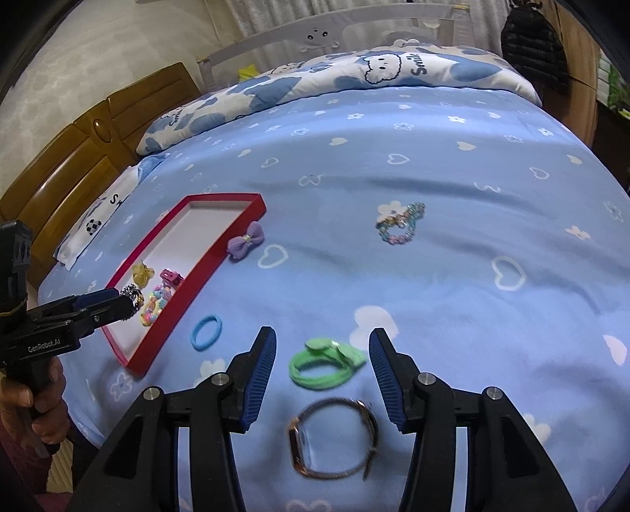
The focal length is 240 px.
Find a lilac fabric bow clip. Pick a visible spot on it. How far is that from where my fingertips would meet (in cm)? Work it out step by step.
Where the fingertips would meet: at (321, 336), depth ≈ 12.9 cm
Lilac fabric bow clip: at (239, 246), depth ≈ 27.4 cm
Forward = object depth − fingertip depth = 27.4 − 12.9 = 14.5 cm
Right of the fingertips ≈ -9.6 cm
Down from the fingertips ≈ -6.4 cm
Total distance = √(forward² + right² + down²) = √(14.5² + (-9.6)² + (-6.4)²) = 18.5 cm
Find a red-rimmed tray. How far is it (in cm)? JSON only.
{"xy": [187, 242], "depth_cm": 34.8}
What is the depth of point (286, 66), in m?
0.988
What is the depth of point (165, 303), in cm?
25.7
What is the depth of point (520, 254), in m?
0.178
